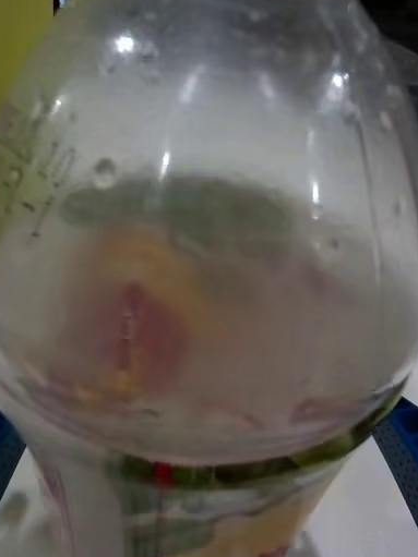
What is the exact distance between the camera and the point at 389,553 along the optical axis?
170mm

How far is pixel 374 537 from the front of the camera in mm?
174

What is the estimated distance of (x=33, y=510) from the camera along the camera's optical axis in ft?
0.551

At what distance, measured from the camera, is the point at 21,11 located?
0.451 ft

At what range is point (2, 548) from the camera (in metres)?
0.156

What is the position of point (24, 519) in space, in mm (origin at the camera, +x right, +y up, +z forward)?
(-72, -94, 165)

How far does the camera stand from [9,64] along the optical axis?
140 millimetres

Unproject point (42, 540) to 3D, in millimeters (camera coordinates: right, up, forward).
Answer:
(-63, -99, 160)

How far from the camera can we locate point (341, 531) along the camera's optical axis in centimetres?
17.5

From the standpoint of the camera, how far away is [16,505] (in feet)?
0.554

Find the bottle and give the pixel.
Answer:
[201,247]

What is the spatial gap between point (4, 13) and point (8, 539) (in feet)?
0.606
